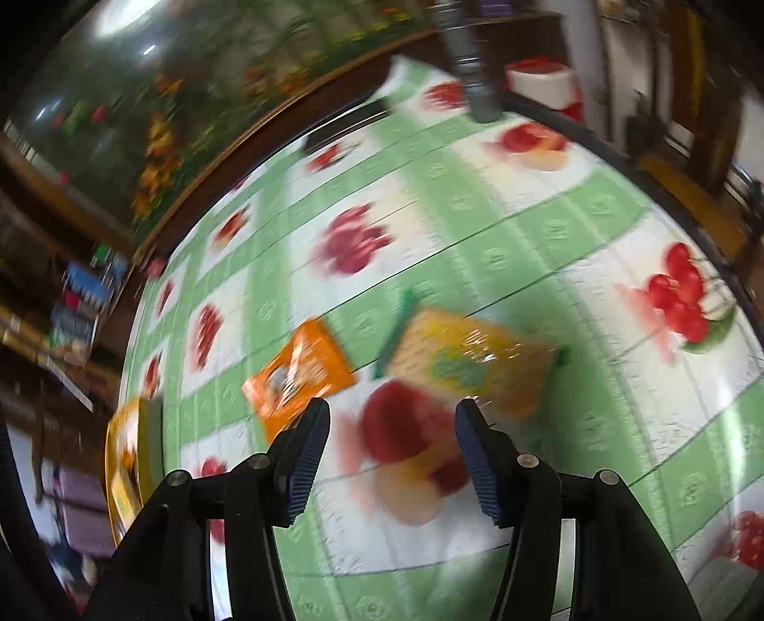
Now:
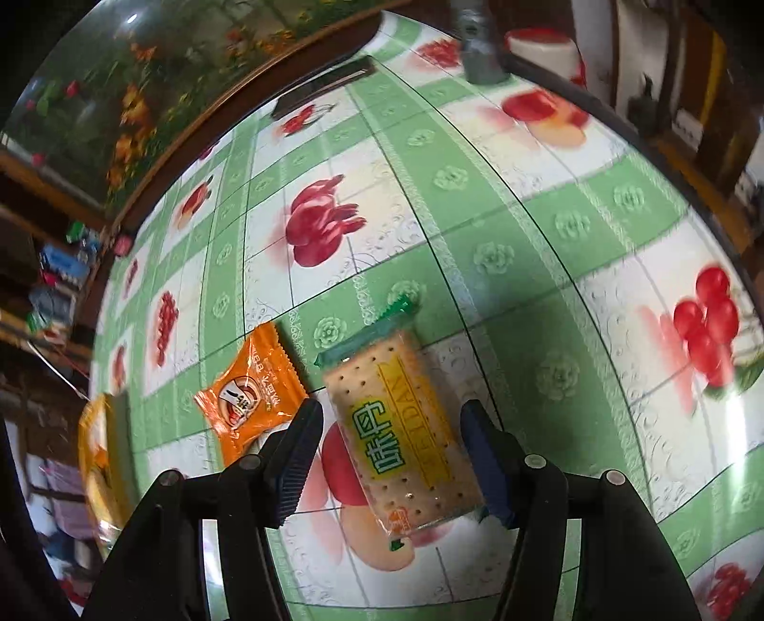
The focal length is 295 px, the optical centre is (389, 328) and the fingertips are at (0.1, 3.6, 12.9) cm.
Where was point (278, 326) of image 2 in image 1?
[322, 323]
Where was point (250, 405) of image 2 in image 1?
[295, 387]
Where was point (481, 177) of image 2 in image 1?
[485, 198]
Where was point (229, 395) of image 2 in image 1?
[275, 381]
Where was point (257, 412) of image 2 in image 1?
[300, 392]
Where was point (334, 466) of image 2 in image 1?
[372, 428]
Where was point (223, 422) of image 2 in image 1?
[267, 403]
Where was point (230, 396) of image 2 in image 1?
[276, 382]
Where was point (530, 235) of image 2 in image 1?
[523, 239]
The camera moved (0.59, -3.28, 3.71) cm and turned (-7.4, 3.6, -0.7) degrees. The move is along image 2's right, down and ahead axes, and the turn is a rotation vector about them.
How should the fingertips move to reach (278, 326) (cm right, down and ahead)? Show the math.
Match in image 1: (322, 323)
Lens distortion: small
Without the rotation = (322, 323) rotated by (7.4, -3.6, 0.7) degrees = (302, 283)
Shift in y = 283 − 326 = -43 px
Pixels from centre = 283 − 328 = -45 px
Depth = (focal length × move down − pixels from centre × move ahead) ÷ shift = (295 × (-3.28) − (-45) × 3.71) ÷ (-43) = (-967.6 − (-166.95)) ÷ (-43) = -800.65 ÷ (-43) = 18.6 cm
Right of the camera ≈ -7.4 cm
Down from the camera ≈ -0.1 cm
From the fingertips = (right, down, depth) − fingertips = (-7.4, -0.1, 18.6) − (0.1, 3.6, 12.9) = (-7.5, -3.7, 5.7) cm
Between the fingers? no
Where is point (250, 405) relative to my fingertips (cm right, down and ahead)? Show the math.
Match in image 1: (295, 387)
Lens distortion: too large to triangulate
Depth ≈ 15.8 cm
Right of the camera ≈ -8.3 cm
Down from the camera ≈ 4.6 cm
From the fingertips = (right, down, depth) − fingertips = (-8.3, 4.6, 15.8) − (0.1, 3.6, 12.9) = (-8.4, 1.0, 2.9) cm
Between the fingers? no
